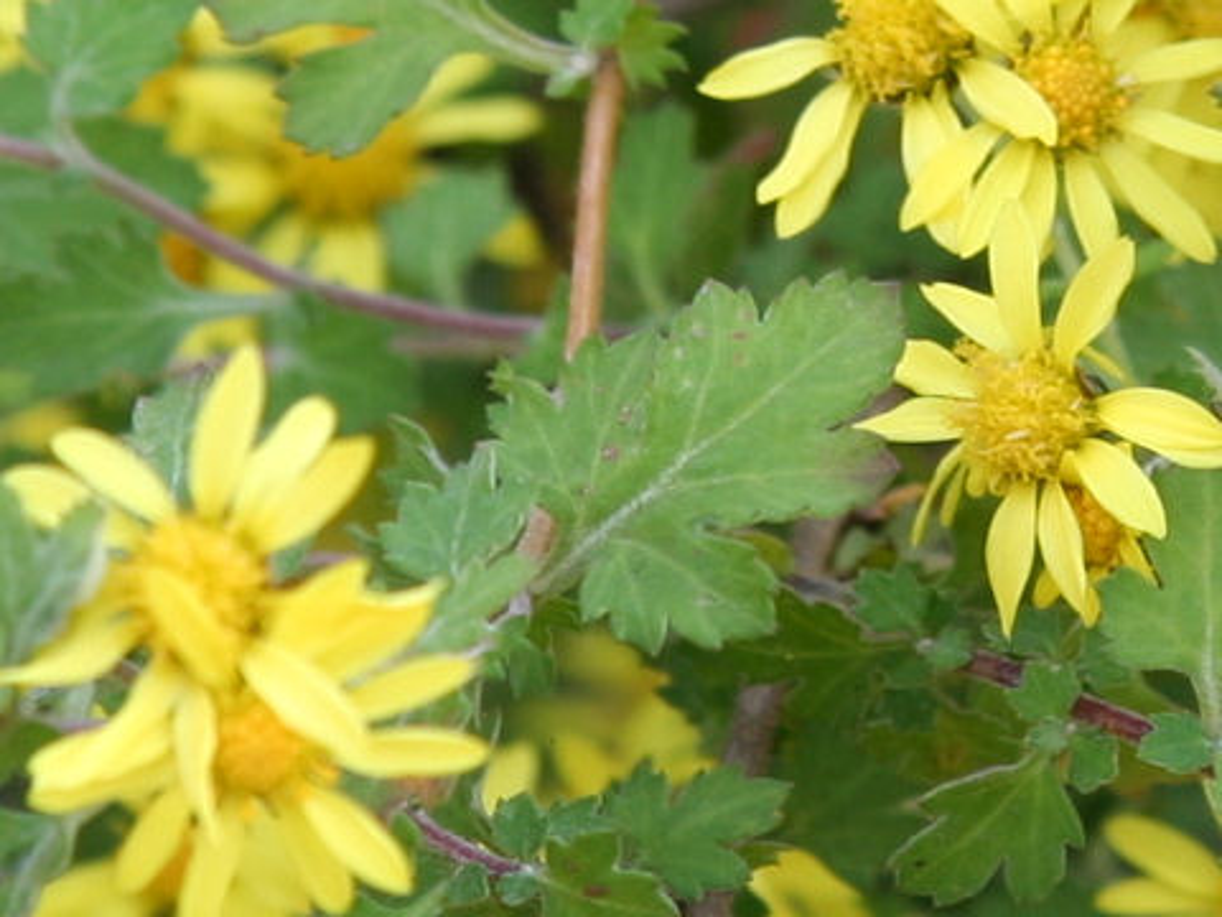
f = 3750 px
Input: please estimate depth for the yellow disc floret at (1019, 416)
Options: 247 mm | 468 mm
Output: 247 mm
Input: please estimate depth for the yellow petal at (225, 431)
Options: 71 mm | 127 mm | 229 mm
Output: 229 mm
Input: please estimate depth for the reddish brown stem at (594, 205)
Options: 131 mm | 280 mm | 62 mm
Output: 280 mm
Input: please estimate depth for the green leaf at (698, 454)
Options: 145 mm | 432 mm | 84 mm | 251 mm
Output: 251 mm
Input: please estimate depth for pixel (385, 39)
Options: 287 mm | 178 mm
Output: 287 mm
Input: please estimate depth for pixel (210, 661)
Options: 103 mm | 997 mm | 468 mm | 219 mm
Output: 219 mm
